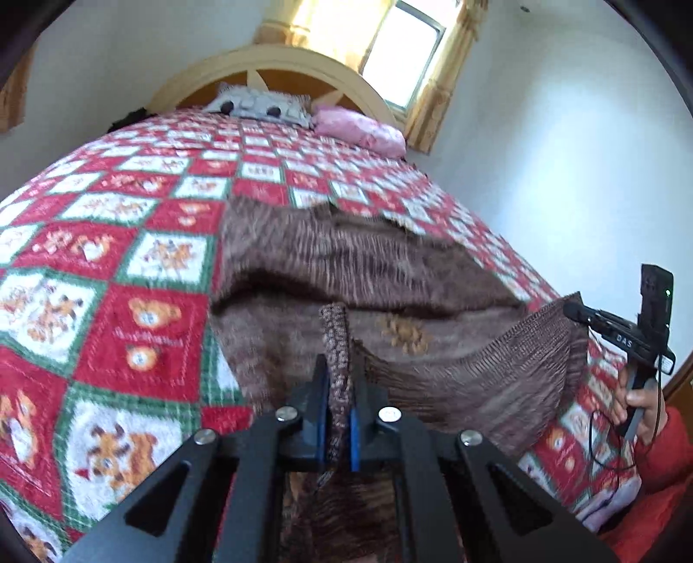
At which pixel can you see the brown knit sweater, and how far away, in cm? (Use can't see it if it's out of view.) (347, 260), 29 cm
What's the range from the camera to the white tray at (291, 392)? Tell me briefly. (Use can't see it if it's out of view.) can't see it
